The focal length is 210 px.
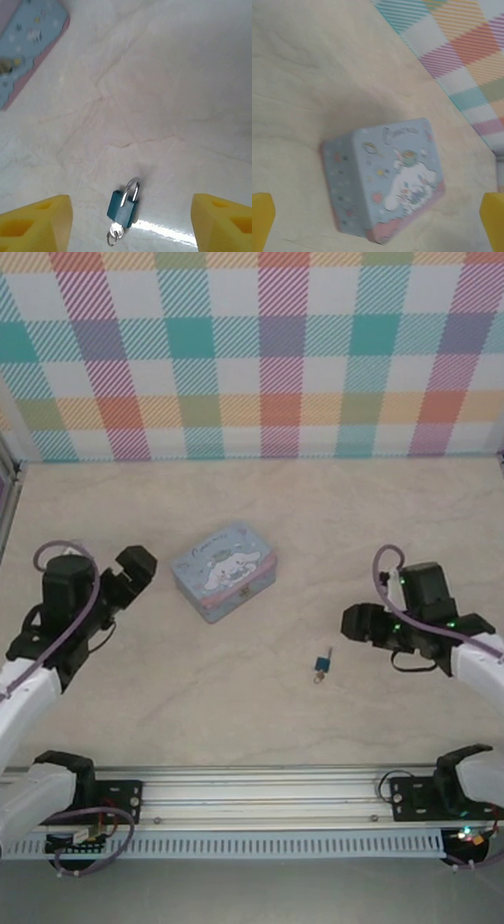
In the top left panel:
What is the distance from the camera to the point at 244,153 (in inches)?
5.77

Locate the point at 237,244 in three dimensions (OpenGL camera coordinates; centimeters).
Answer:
(3.0, -3.2, -5.6)

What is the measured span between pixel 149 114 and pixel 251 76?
81 millimetres

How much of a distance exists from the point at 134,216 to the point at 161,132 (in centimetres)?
7.7

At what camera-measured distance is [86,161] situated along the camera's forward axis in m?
0.221

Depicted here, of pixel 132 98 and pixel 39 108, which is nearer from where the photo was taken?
pixel 132 98

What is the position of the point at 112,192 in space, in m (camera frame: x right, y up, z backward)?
(-0.013, -0.064, -0.203)

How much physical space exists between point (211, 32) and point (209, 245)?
0.147 meters

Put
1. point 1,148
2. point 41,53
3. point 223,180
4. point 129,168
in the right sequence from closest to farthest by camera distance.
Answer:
point 223,180
point 129,168
point 41,53
point 1,148

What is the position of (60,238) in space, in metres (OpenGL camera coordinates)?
(-0.025, -0.044, -0.082)

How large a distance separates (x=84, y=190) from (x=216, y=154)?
0.136 m

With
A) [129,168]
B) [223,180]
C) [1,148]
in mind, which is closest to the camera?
[223,180]

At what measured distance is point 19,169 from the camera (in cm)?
28.2

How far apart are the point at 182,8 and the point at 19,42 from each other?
0.168m

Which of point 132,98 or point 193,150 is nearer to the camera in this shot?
point 193,150

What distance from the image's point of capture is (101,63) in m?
0.215

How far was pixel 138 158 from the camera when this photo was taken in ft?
0.623

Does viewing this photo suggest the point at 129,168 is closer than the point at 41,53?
Yes

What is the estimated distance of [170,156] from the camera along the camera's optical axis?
0.572 ft

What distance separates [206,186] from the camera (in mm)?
159

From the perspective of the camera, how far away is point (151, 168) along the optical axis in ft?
0.601

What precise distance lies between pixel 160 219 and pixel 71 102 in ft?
0.487

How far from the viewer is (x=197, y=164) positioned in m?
0.163
